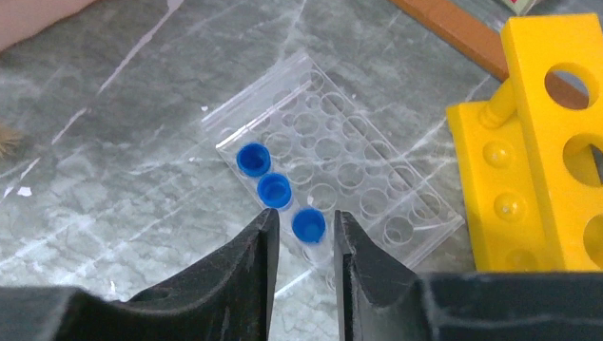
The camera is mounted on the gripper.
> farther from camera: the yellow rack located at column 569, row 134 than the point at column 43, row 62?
No
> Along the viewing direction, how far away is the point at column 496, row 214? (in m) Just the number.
0.222
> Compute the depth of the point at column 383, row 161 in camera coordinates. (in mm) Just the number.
251
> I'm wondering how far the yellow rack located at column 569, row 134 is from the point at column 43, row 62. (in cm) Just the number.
32.2
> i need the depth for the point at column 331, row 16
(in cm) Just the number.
28.8
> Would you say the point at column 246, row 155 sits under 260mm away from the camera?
Yes
